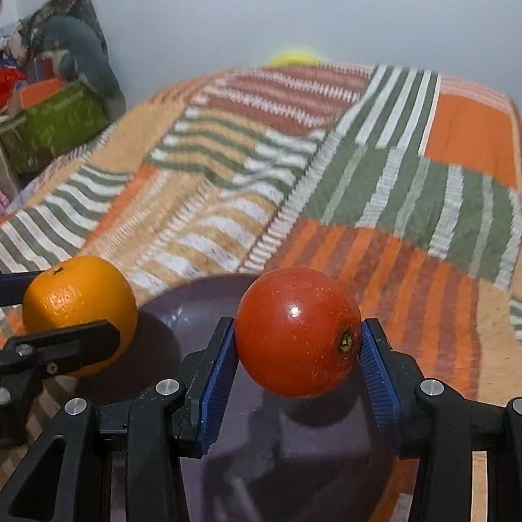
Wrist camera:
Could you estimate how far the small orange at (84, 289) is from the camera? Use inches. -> The distance between the lens and the small orange at (84, 289) is 4.7 in.
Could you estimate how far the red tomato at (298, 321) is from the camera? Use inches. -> The distance between the lens and the red tomato at (298, 321) is 3.7 in.
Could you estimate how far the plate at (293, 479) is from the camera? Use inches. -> The distance between the lens and the plate at (293, 479) is 5.0 in.
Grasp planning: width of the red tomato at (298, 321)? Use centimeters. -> The red tomato at (298, 321) is approximately 4.2 cm in width.
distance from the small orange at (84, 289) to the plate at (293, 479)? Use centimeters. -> The estimated distance from the plate at (293, 479) to the small orange at (84, 289) is 13.4 cm.
